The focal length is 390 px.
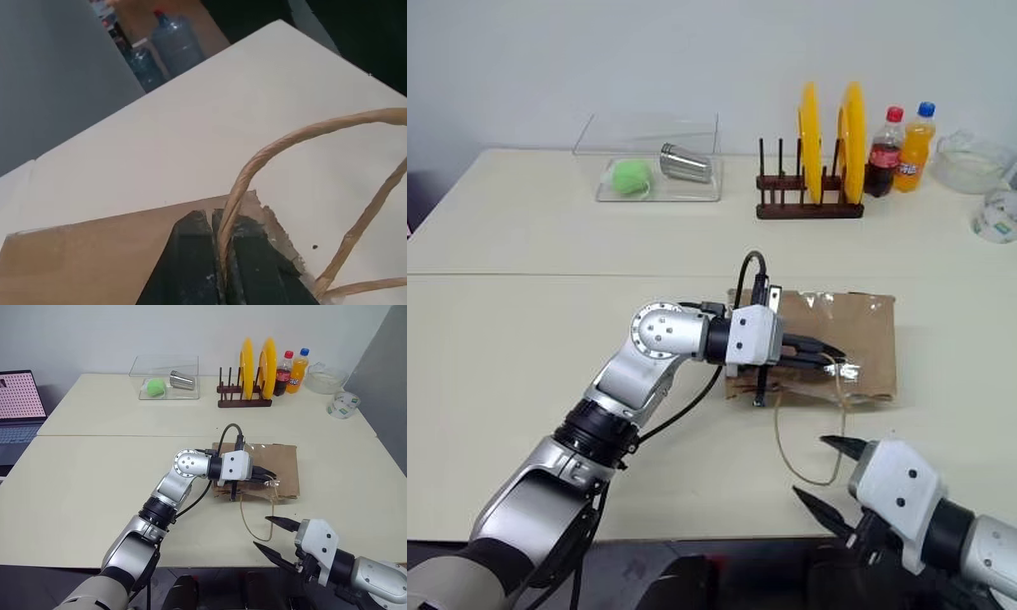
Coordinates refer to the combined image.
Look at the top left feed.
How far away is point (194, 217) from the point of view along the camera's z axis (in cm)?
8.6

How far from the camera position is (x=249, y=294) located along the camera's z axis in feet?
0.203

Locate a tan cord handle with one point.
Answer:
(398, 174)

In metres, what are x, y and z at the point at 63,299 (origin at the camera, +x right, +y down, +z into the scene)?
(-0.048, 0.050, 0.126)

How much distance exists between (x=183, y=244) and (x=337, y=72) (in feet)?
1.093

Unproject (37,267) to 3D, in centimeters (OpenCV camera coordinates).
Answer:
(-6.1, 4.2, 13.5)

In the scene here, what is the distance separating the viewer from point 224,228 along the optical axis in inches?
3.10

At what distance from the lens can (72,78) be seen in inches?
34.99

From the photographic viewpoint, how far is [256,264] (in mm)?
69

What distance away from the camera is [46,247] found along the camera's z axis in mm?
141

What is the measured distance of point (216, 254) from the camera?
73 millimetres

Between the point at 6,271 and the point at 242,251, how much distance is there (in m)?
0.105

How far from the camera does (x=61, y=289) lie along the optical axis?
0.422ft

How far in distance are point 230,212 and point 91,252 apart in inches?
3.07
